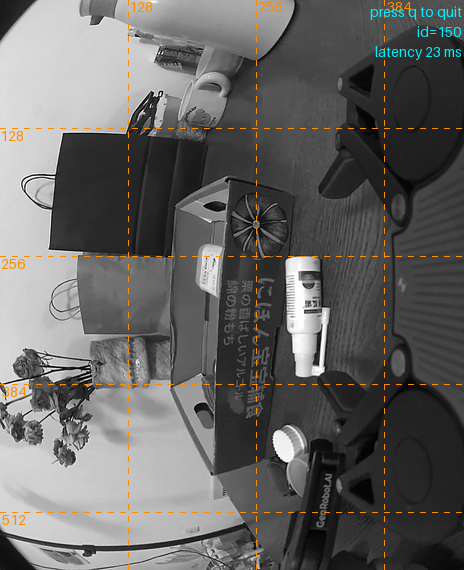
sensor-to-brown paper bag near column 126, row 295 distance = 58.1 centimeters
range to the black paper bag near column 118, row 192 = 47.8 centimeters
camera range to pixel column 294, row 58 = 24.7 centimeters
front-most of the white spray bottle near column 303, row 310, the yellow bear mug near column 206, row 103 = the white spray bottle
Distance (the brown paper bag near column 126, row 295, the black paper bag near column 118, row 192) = 24.6 centimeters
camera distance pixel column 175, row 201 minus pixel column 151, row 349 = -9.1 centimeters
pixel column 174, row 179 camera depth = 52.1 centimeters
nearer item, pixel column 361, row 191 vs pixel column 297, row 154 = pixel column 361, row 191
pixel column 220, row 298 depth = 23.0 centimeters
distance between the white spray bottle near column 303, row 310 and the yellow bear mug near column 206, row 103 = 45.7 centimeters
